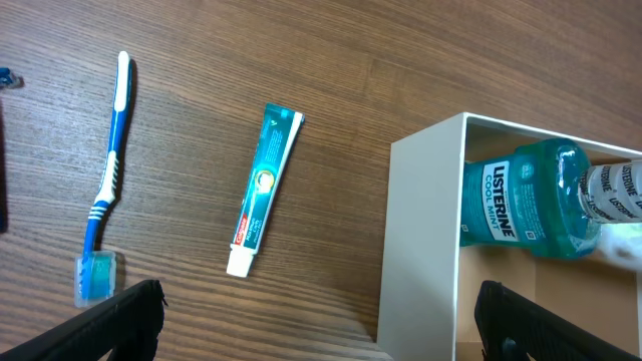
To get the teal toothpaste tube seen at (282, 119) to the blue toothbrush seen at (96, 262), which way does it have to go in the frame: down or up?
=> Down.
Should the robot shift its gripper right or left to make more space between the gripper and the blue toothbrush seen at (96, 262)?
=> Right.
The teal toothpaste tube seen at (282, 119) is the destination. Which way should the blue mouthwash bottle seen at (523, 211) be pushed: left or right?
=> Left.
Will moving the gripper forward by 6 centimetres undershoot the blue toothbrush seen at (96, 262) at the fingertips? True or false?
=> True.
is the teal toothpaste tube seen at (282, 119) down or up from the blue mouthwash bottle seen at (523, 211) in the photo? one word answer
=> Up.
